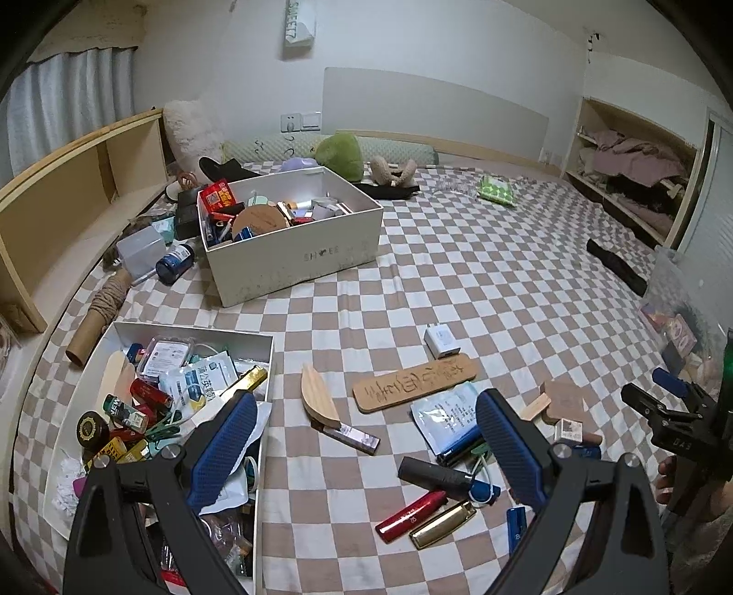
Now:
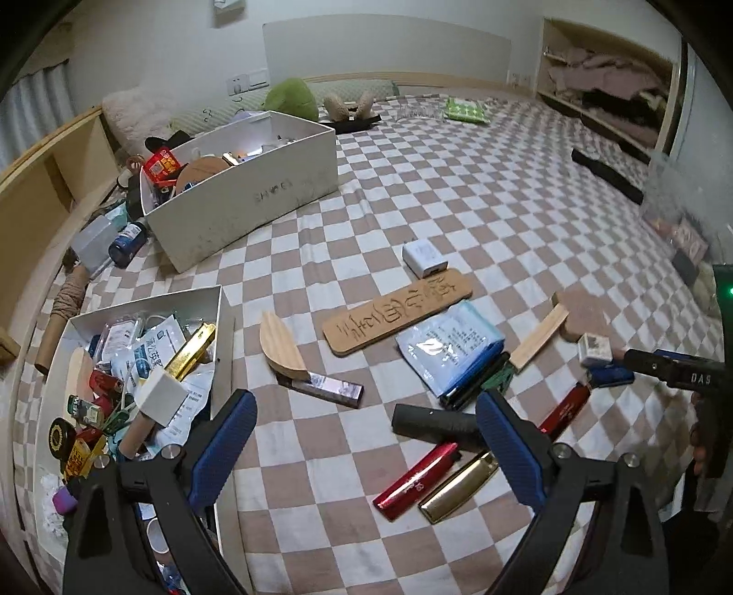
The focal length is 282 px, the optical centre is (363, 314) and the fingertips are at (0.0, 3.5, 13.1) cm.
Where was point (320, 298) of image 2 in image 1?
[352, 361]
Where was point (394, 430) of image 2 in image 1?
[399, 475]
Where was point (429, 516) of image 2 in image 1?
[417, 543]
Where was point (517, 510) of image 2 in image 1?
[485, 547]
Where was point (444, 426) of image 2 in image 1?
[438, 477]
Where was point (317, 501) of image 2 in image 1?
[332, 522]
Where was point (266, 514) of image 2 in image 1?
[289, 527]
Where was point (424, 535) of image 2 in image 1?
[411, 557]
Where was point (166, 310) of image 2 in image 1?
[216, 343]
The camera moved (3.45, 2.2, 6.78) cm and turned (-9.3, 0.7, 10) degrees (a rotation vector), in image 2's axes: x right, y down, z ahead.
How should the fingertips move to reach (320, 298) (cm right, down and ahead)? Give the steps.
Same point in image 1: (352, 361)
Lens distortion: small
Corrected for the turn = (352, 361) rotated by (9.3, -0.7, -10) degrees = (353, 317)
Parallax in x = 353 - 320 = 33 px
Pixels from centre = 353 - 363 = -10 px
Depth = (focal length × move right - pixels from centre × move ahead) / parallax = (282 × 3.45 - (-10) × 6.78) / 33 = (972.9 - (-67.8)) / 33 = 1040.7 / 33 = 31.5 cm
Right of the camera ≈ -5.0 cm
Down from the camera ≈ -1.7 cm
From the fingertips = (right, down, depth) - fingertips = (-5.0, -1.7, 31.5) - (0.0, 3.5, 13.1) = (-5.0, -5.2, 18.4) cm
Would the fingertips close on that exact spot? no
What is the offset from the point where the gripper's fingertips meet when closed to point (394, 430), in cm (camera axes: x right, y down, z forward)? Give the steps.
Same point in image 1: (399, 475)
Lens distortion: too large to triangulate
Depth by eye ≈ 21.7 cm
Right of the camera ≈ 2.5 cm
Down from the camera ≈ 9.5 cm
From the fingertips = (right, down, depth) - fingertips = (2.5, 9.5, 21.7) - (0.0, 3.5, 13.1) = (2.5, 6.0, 8.6) cm
Would the fingertips close on that exact spot? no
